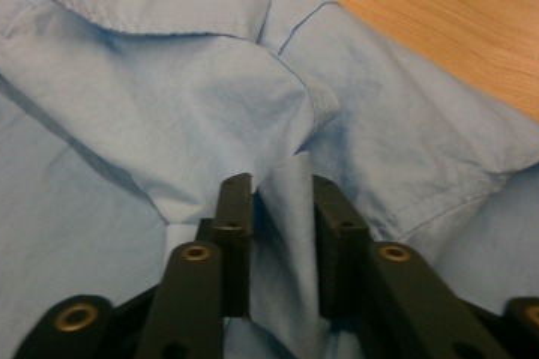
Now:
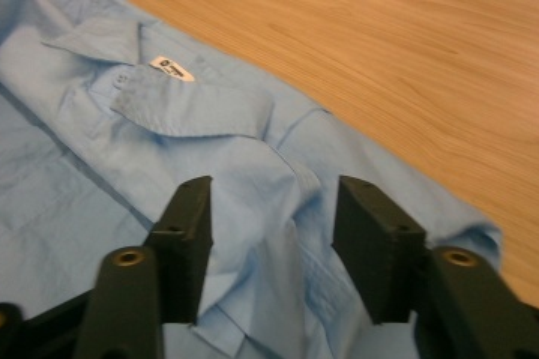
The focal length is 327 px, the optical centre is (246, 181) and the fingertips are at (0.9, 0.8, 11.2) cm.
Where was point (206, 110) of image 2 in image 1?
[176, 2]
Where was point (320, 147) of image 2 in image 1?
[338, 52]
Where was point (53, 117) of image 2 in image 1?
out of view
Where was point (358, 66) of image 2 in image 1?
out of view
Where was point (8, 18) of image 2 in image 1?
out of view
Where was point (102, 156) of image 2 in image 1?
[23, 63]
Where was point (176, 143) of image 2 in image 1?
[134, 47]
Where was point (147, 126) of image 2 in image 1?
[87, 16]
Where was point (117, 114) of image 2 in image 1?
[46, 1]
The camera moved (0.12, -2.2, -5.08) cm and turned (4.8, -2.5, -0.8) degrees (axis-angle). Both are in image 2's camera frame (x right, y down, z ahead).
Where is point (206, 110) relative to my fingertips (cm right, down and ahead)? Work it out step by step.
Match in image 1: (176, 2)
Lens distortion: small
With the camera's turn undone = (176, 2) rotated by (-4.8, 2.5, 0.8) degrees = (196, 37)
Disparity in y = 37 - 110 = -73 px
Pixels from centre = 37 - 181 = -144 px
Depth = (focal length * move down - pixels from centre * move ahead) / disparity = (327 * (-2.2) - (-144) * (-5.08)) / (-73) = (-719.4 - 731.52) / (-73) = -1450.92 / (-73) = 19.9 cm
Right of the camera = (x - centre x) * depth / focal length = (206 - 246) * 19.9 / 327 = -2.4 cm
Down from the camera = (y - centre y) * depth / focal length = (110 - 181) * 19.9 / 327 = -4.3 cm
Offset = (right, down, depth) - fingertips = (-2.4, -4.3, 19.9) - (0.9, 0.8, 11.2) = (-3.3, -5.1, 8.7) cm
Between the fingers? no
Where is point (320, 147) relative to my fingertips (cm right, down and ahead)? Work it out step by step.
Match in image 1: (338, 52)
Lens distortion: small
With the camera's turn undone = (338, 52) rotated by (-4.8, 2.5, 0.8) degrees = (352, 83)
Disparity in y = 83 - 147 = -64 px
Pixels from centre = 83 - 181 = -98 px
Depth = (focal length * move down - pixels from centre * move ahead) / disparity = (327 * (-2.2) - (-98) * (-5.08)) / (-64) = (-719.4 - 497.84) / (-64) = -1217.24 / (-64) = 19.0 cm
Right of the camera = (x - centre x) * depth / focal length = (320 - 246) * 19.0 / 327 = 4.3 cm
Down from the camera = (y - centre y) * depth / focal length = (147 - 181) * 19.0 / 327 = -2.0 cm
Offset = (right, down, depth) - fingertips = (4.3, -2.0, 19.0) - (0.9, 0.8, 11.2) = (3.4, -2.8, 7.8) cm
Between the fingers? no
